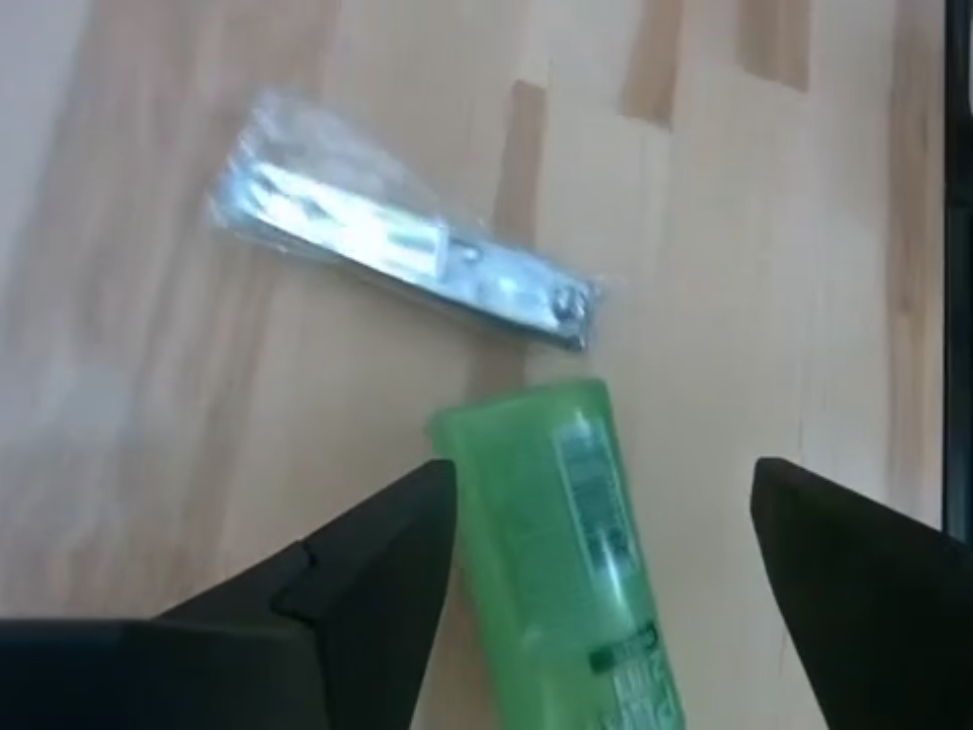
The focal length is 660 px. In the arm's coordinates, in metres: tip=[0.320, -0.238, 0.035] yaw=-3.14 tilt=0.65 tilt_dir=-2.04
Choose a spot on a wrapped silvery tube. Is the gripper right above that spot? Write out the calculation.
Wrapped silvery tube: pixel (410, 226)
Spot straight below the gripper: (575, 490)
Gap right in the image ~ -0.032 m
Gap up in the image ~ 0.055 m
Image right, in the arm's axes = (cos(yaw), sin(yaw)) = (cos(-3.14), sin(-3.14)) = (-1.000, -0.002)
Image up, in the arm's axes = (-sin(yaw), cos(yaw)) = (0.002, -1.000)
Move = gap right * image right + gap up * image up = -0.032 * (-1.000, -0.002) + 0.055 * (0.002, -1.000) = (0.032, -0.055) m
Goal = tip + move = (0.320, -0.238) + (0.032, -0.055) = (0.352, -0.293) m
Distance to move = sqrt(0.032**2 + (-0.055)**2) = 0.064 m
Lined up (within 0.02 m)? 0.064 >= 0.02, so no
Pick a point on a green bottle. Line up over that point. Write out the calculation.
Green bottle: pixel (560, 536)
Spot straight below the gripper: (575, 490)
Gap right in the image ~ -0.002 m
Gap up in the image ~ -0.009 m
Image right, in the arm's axes = (cos(yaw), sin(yaw)) = (cos(-3.14), sin(-3.14)) = (-1.000, -0.002)
Image up, in the arm's axes = (-sin(yaw), cos(yaw)) = (0.002, -1.000)
Move = gap right * image right + gap up * image up = -0.002 * (-1.000, -0.002) + (-0.009) * (0.002, -1.000) = (0.002, 0.009) m
Goal = tip + move = (0.320, -0.238) + (0.002, 0.009) = (0.322, -0.229) m
Distance to move = sqrt(0.002**2 + 0.009**2) = 0.009 m
Lined up to begin with (within 0.02 m)? 0.009 < 0.02, so yes
